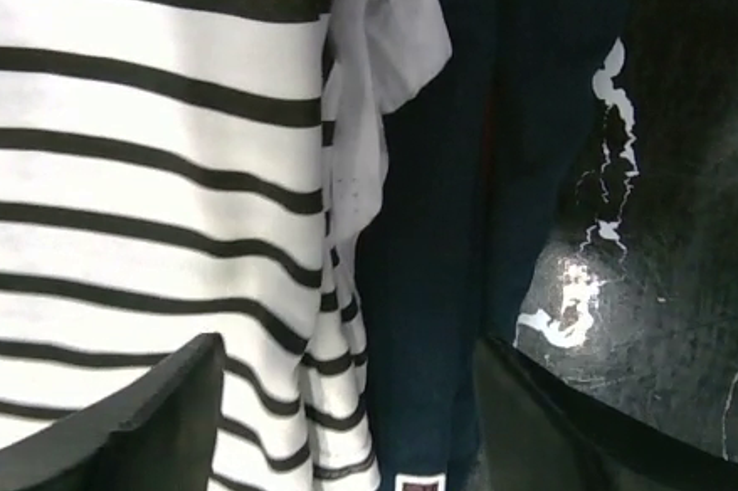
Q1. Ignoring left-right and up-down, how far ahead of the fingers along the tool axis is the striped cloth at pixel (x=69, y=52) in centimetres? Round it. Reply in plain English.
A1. Roughly 4 centimetres ahead of the tips.

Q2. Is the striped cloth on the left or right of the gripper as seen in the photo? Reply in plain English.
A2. Looks like left.

